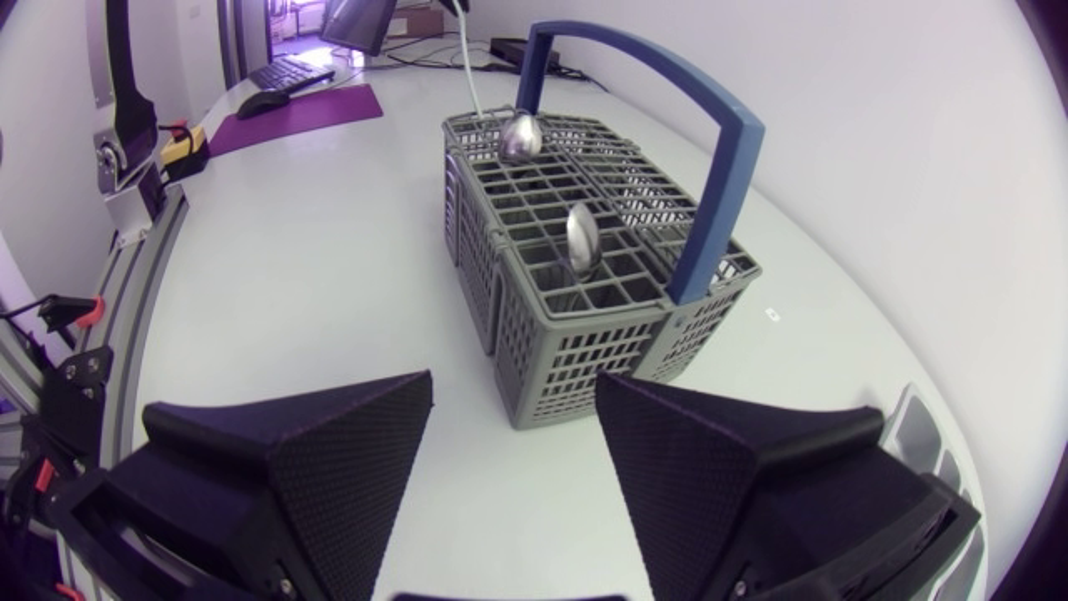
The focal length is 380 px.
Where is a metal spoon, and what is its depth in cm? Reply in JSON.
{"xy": [521, 131], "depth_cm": 22.9}
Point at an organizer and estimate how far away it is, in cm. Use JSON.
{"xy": [628, 319], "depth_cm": 16.4}
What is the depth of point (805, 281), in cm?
40.0
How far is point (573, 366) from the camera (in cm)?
18.3
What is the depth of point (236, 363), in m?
0.23
